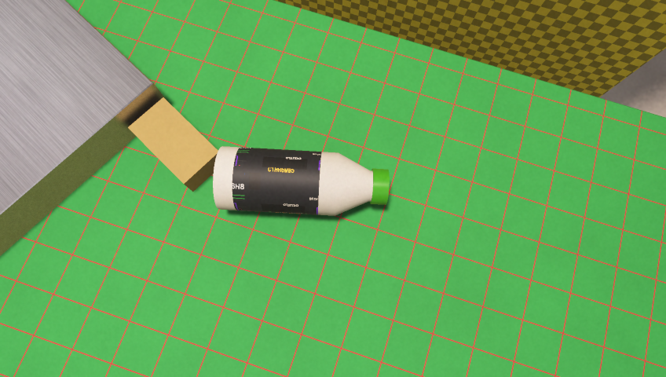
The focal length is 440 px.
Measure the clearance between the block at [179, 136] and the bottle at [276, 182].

roughly 0.5cm

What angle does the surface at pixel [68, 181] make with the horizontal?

roughly 90°

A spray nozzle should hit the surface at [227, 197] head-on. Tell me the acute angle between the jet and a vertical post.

roughly 51°

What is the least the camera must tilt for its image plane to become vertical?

roughly 75°

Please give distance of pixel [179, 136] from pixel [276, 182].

roughly 10.3cm

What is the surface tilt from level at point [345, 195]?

roughly 44°

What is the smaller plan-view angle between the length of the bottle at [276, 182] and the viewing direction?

roughly 89°

